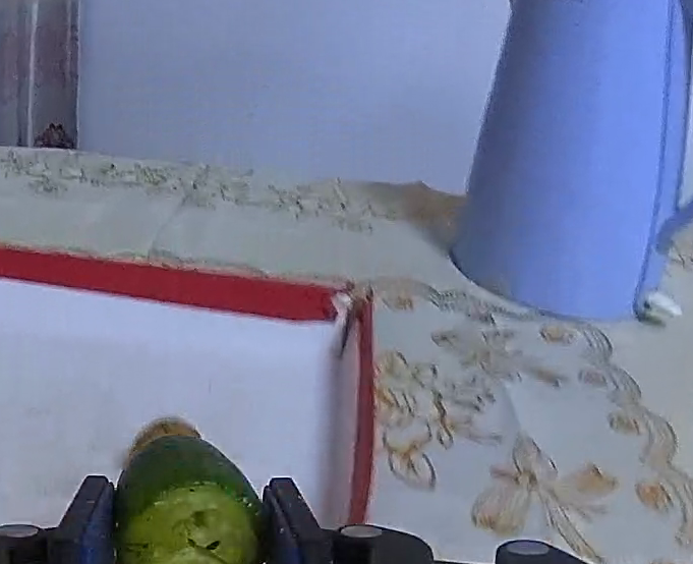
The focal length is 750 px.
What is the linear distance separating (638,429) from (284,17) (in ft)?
3.196

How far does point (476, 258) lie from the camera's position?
51.6cm

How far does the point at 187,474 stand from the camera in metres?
0.124

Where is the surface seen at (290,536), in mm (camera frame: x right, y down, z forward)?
(-7, 37, 107)

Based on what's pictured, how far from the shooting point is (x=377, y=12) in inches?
43.66

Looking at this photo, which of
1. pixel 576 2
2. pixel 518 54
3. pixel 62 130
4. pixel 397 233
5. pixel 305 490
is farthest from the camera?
pixel 62 130

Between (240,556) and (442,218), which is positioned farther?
(442,218)

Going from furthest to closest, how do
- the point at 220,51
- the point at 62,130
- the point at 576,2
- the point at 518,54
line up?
the point at 62,130, the point at 220,51, the point at 518,54, the point at 576,2

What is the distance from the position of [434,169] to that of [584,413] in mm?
827

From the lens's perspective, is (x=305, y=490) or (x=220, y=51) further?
(x=220, y=51)

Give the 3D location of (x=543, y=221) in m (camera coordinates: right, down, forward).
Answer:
(0.128, -0.039, 0.479)

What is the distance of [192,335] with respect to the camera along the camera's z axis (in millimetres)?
362

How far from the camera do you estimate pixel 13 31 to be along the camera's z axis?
1244mm

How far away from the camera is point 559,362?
0.419m

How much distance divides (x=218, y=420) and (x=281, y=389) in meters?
0.039

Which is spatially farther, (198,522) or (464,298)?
(464,298)

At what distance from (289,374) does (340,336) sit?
0.033 meters

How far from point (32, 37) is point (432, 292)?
1126 mm

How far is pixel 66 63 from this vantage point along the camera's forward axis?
4.388 ft

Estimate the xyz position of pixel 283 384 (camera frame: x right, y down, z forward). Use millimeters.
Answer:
(-28, 46, 340)

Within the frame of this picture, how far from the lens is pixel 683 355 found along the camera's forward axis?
45.2 centimetres

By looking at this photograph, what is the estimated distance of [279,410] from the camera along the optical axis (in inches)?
12.66

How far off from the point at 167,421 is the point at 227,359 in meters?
0.066
